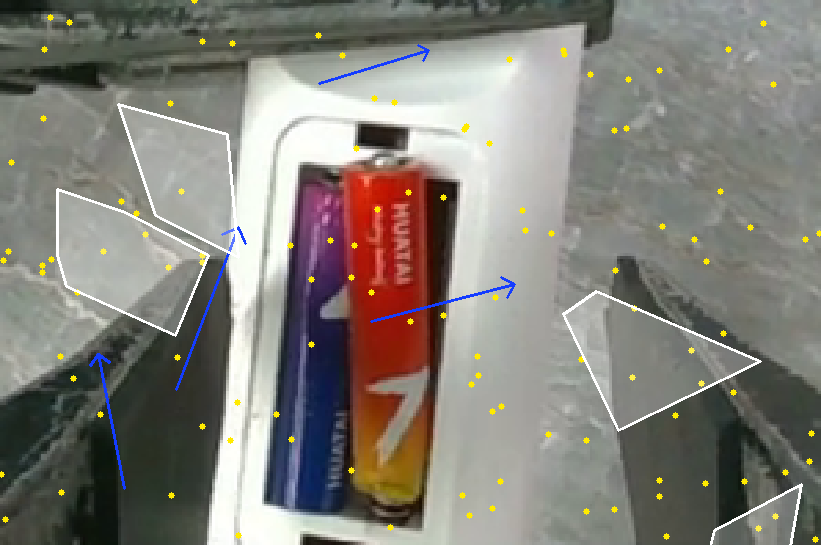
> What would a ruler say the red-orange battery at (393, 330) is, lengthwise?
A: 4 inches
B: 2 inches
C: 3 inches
B
